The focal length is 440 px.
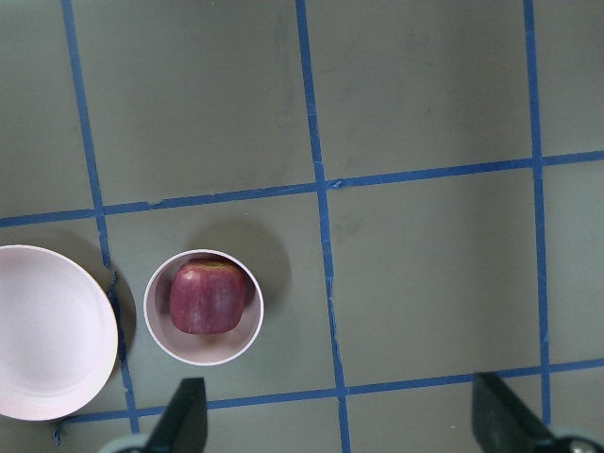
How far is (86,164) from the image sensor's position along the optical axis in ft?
1.566

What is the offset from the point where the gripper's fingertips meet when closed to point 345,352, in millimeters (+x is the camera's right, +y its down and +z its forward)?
(37, 86, 345)

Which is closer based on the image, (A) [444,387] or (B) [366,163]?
(B) [366,163]

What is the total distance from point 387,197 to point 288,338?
0.642 feet

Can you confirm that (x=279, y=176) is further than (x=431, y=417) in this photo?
No

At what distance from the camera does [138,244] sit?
0.490 meters

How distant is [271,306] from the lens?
1.640 ft

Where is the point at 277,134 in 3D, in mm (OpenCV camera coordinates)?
(-27, -101, 474)

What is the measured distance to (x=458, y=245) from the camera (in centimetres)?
48.9

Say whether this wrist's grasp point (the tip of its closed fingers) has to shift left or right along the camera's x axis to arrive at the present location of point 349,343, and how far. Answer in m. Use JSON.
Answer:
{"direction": "right", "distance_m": 0.041}

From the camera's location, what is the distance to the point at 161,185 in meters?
0.481

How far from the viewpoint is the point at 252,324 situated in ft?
1.530

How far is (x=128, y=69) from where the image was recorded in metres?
0.465

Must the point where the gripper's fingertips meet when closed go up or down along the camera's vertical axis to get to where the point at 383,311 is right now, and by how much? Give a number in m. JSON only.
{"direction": "down", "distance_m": 0.038}

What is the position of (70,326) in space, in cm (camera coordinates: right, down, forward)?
(-26.4, 11.1, 49.5)

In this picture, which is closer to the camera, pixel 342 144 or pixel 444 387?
pixel 342 144

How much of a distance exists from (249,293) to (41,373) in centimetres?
26.0

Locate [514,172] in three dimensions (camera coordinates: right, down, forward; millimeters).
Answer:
(232, -61, 480)

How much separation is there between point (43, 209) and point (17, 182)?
4.0 centimetres

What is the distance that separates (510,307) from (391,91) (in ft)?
0.910

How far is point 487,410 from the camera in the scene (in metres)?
0.134

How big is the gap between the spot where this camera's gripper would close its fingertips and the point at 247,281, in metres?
0.327

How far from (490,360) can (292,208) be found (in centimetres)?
28.9

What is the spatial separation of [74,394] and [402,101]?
0.490 metres

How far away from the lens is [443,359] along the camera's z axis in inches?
19.91
